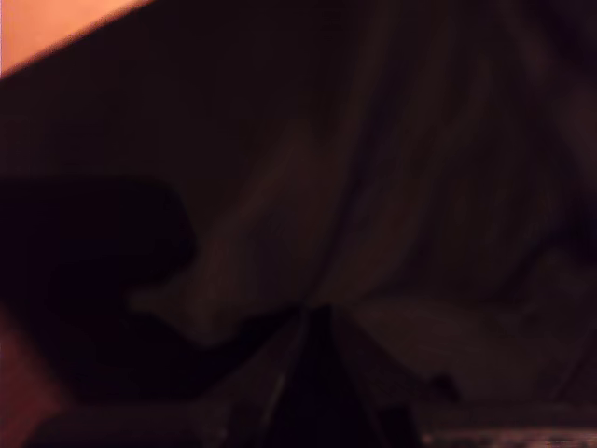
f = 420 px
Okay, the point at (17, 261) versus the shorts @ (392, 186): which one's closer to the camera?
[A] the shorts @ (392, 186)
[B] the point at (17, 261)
B
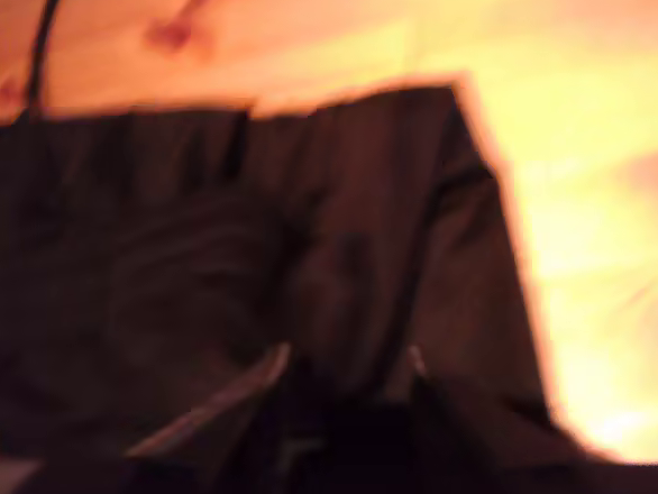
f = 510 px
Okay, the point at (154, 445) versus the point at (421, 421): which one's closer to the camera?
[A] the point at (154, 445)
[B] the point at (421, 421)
A
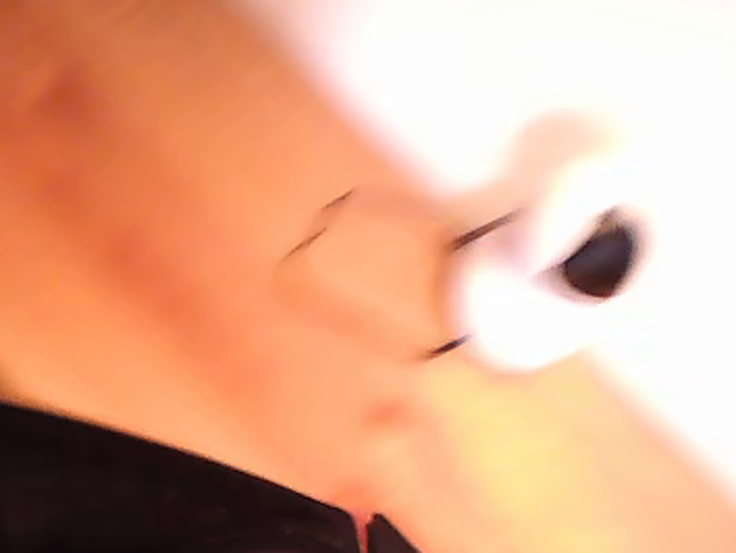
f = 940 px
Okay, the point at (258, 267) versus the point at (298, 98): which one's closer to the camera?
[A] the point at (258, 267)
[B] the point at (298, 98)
A
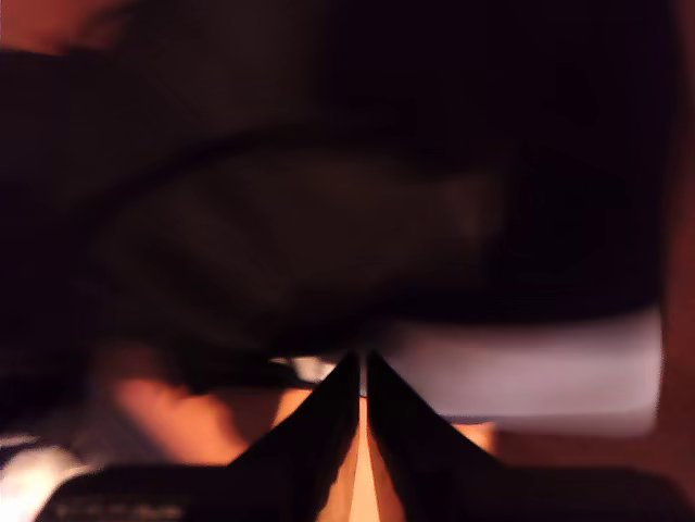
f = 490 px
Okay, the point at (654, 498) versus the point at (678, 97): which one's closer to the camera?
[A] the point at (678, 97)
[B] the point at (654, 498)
B
